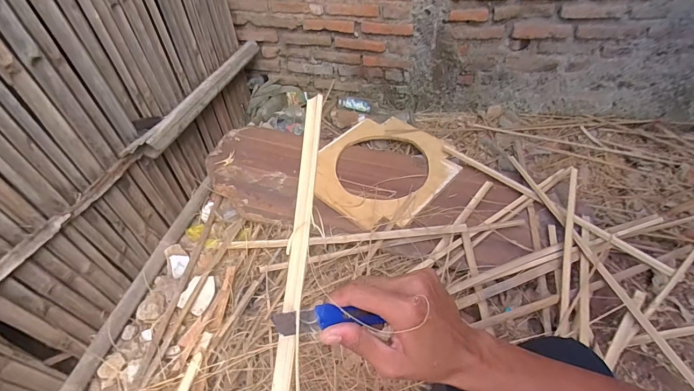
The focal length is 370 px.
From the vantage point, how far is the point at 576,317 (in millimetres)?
899

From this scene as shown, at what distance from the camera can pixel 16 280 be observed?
77.7 centimetres

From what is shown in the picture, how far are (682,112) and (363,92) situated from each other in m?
1.291

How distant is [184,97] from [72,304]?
666 mm

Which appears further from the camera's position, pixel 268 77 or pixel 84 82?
pixel 268 77

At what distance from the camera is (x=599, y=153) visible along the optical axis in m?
1.335

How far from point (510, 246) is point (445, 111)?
74.2 cm

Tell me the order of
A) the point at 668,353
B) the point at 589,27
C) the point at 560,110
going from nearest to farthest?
the point at 668,353, the point at 589,27, the point at 560,110

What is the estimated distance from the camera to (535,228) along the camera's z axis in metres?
1.073

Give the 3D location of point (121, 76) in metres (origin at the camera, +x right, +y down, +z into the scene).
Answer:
(-0.583, -0.308, 0.980)

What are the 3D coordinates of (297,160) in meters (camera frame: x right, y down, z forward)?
(-0.176, -0.125, 1.332)

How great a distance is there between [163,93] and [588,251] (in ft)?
4.272

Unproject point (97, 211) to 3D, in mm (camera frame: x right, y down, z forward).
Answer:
(-620, 40, 943)

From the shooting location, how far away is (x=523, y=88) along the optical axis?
147.4 centimetres

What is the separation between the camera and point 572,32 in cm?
131.7

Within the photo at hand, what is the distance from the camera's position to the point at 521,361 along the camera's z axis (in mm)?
322

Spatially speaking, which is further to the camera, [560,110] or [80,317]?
[560,110]

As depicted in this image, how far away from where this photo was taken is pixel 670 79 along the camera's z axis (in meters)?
1.354

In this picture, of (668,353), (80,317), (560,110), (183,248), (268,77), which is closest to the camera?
(668,353)

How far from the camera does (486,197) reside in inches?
45.68

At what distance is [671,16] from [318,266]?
1.425m

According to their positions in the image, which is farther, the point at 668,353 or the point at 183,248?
the point at 183,248

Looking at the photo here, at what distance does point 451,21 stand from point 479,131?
1.388 ft
